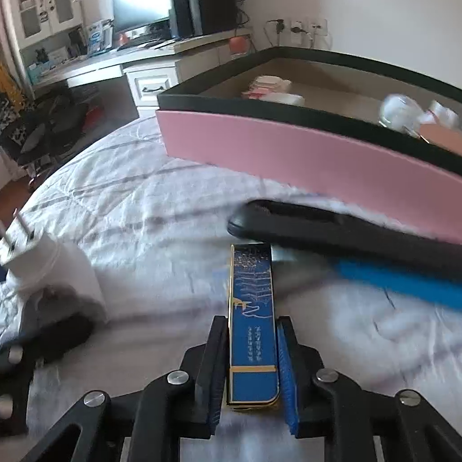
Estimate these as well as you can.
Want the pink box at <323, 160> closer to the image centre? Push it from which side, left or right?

right

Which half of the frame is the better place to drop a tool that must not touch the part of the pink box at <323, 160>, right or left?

left

